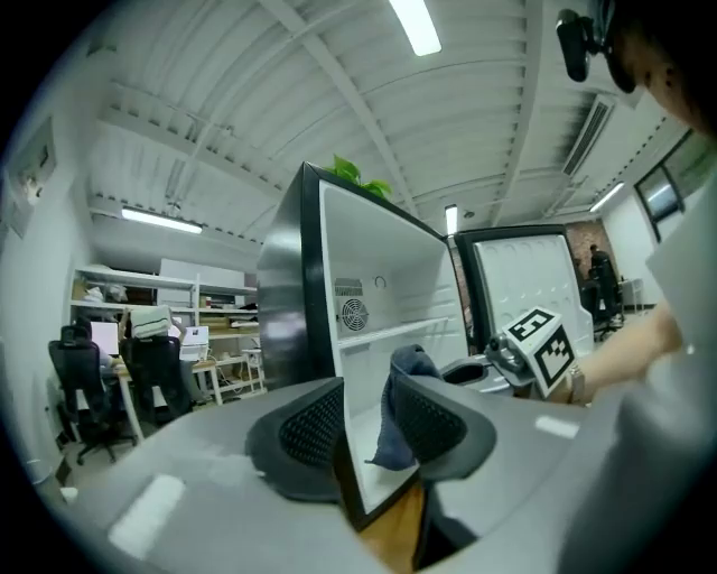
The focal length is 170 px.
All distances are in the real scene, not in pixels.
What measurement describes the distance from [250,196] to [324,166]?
47.82 inches

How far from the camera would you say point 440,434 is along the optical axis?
65 millimetres

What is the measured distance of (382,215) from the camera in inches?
10.51

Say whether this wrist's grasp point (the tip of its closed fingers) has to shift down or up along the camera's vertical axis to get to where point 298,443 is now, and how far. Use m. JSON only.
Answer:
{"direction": "down", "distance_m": 0.021}

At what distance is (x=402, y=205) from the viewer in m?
2.758

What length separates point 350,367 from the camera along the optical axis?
1.298 feet

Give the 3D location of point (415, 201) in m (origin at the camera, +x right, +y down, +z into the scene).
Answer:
(0.874, -1.575, 2.688)

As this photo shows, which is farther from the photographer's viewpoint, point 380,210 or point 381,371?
point 381,371

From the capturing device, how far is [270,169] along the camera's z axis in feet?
5.595

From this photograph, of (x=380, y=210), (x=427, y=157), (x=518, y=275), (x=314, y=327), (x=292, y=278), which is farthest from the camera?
(x=427, y=157)

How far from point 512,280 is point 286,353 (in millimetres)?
545

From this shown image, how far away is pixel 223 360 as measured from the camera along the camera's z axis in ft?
6.952

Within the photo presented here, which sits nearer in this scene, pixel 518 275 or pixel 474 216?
pixel 518 275

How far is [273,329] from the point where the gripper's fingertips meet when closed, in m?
0.178

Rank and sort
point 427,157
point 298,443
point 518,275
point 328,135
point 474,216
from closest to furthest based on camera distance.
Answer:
1. point 298,443
2. point 518,275
3. point 328,135
4. point 427,157
5. point 474,216

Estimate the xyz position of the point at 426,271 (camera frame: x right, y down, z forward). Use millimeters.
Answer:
(176, -56, 468)

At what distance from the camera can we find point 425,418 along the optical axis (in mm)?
77

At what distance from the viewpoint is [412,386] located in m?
0.093

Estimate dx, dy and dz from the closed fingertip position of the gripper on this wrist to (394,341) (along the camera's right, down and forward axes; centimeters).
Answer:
(8.6, 10.3, 40.6)

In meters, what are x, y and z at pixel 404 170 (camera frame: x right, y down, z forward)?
(0.556, -1.675, 2.031)

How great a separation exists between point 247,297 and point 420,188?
13.284 feet

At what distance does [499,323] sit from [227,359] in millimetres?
3294

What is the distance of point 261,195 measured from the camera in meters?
1.885

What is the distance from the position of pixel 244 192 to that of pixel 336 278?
262.9 centimetres

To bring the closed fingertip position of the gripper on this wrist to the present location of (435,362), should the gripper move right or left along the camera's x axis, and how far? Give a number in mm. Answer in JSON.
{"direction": "right", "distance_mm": 191}

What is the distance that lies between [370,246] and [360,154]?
2.056 metres
